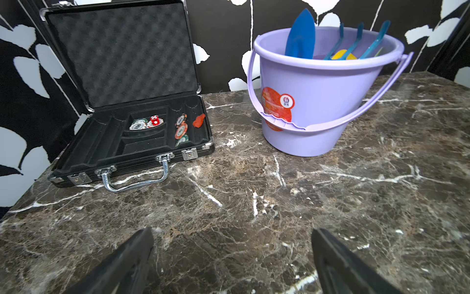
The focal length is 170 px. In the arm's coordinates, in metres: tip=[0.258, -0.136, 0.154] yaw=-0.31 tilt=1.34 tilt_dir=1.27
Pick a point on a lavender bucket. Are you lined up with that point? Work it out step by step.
Lavender bucket: pixel (314, 91)
Going straight down, the gripper lands at: (235, 293)
Offset right in the image: about 0.114 m
Offset up in the image: about 0.175 m
Image right, in the arm's axes = (cos(yaw), sin(yaw)) = (cos(-0.31), sin(-0.31)) = (0.952, -0.305)
Image up, in the arm's axes = (-sin(yaw), cos(yaw)) = (0.305, 0.952)
Move = offset right * image right + offset up * image up = 0.114 * (0.952, -0.305) + 0.175 * (0.305, 0.952) = (0.162, 0.132) m
Goal = tip + move = (0.258, -0.136) + (0.162, 0.132) = (0.420, -0.004) m
Distance to move = sqrt(0.162^2 + 0.132^2) = 0.209 m
Lined up (within 0.02 m)? 0.209 >= 0.02, so no
